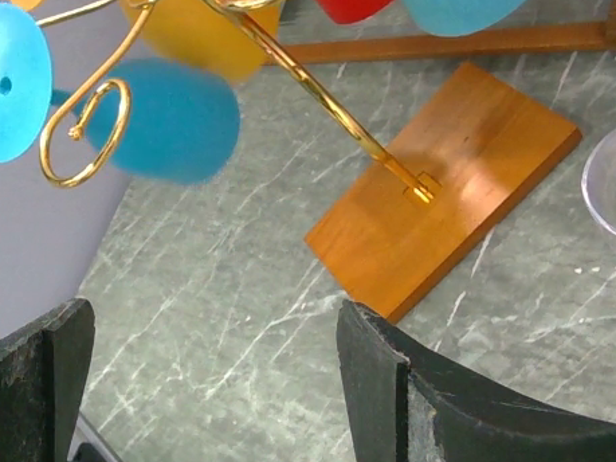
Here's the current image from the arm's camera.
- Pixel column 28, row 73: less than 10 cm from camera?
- no
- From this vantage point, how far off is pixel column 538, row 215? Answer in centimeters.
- 45.9 cm
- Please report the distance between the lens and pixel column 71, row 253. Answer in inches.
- 30.6 in
